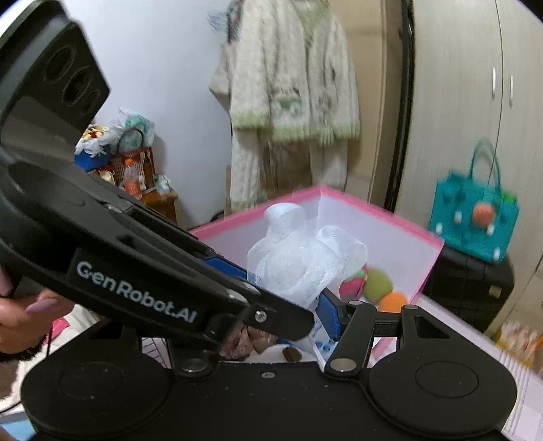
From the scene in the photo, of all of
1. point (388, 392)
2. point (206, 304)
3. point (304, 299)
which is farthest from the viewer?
point (304, 299)

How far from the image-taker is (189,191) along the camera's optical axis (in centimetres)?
144.5

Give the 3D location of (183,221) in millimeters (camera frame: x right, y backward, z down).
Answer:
(-522, -1510, -90)

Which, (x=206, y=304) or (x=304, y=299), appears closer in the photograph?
(x=206, y=304)

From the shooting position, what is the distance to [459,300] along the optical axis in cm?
64.8

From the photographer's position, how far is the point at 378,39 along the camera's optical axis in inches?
30.07

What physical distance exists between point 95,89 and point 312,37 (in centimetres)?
95.9

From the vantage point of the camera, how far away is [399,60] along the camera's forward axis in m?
0.86

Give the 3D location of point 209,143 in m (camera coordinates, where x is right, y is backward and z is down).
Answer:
(-0.336, -1.380, -0.536)

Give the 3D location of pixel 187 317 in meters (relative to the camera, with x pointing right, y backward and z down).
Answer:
(-0.023, -0.069, 0.024)

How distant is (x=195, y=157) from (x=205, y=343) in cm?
143.7

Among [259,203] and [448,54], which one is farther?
[259,203]

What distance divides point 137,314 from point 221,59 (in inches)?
56.98

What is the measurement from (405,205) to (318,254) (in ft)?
3.10

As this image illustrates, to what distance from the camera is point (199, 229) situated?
0.26 m

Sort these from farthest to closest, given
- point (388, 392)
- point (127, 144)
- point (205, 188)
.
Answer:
point (205, 188)
point (127, 144)
point (388, 392)

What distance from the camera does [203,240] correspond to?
0.27 meters

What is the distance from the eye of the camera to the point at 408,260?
294 mm

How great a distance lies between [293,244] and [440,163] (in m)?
0.90

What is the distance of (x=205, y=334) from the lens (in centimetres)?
7.4

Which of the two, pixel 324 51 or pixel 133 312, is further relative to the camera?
pixel 324 51

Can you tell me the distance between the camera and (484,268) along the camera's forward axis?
571mm

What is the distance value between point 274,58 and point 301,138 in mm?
310
